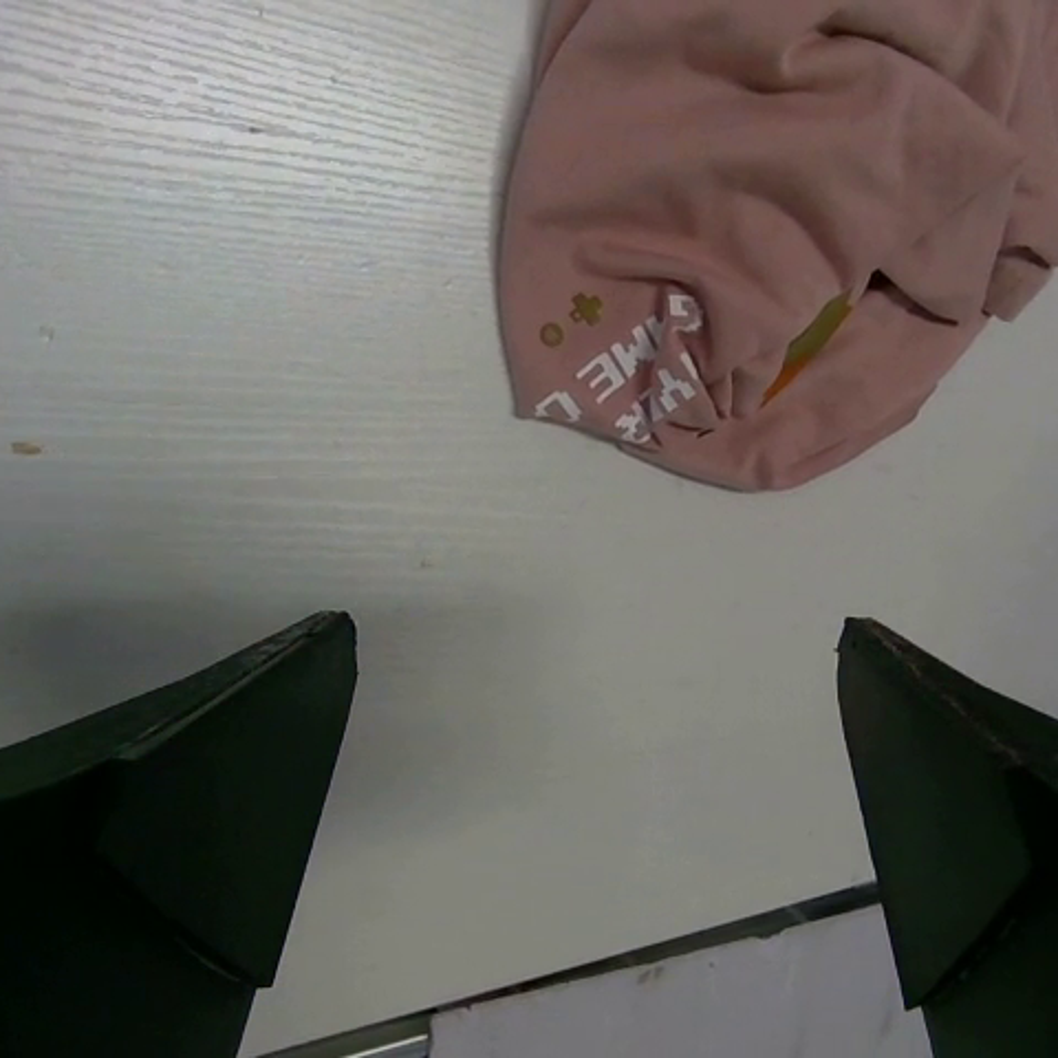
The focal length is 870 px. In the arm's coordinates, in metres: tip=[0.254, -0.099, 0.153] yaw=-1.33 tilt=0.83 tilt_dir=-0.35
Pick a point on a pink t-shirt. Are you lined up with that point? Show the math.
Pink t-shirt: pixel (814, 199)
Where the gripper would land if it went straight down: (374, 504)
Gap right in the image ≈ 0.126 m
Gap up in the image ≈ 0.091 m
Image right, in the arm's axes = (cos(yaw), sin(yaw)) = (cos(-1.33), sin(-1.33)) = (0.238, -0.971)
Image up, in the arm's axes = (-sin(yaw), cos(yaw)) = (0.971, 0.238)
Move = gap right × image right + gap up × image up = 0.126 × (0.238, -0.971) + 0.091 × (0.971, 0.238) = (0.118, -0.101) m
New position = tip + move = (0.254, -0.099) + (0.118, -0.101) = (0.372, -0.200) m
Length of the move = √(0.118² + (-0.101)²) = 0.155 m
Lined up (within 0.02 m)? 0.155 ≥ 0.02, so no
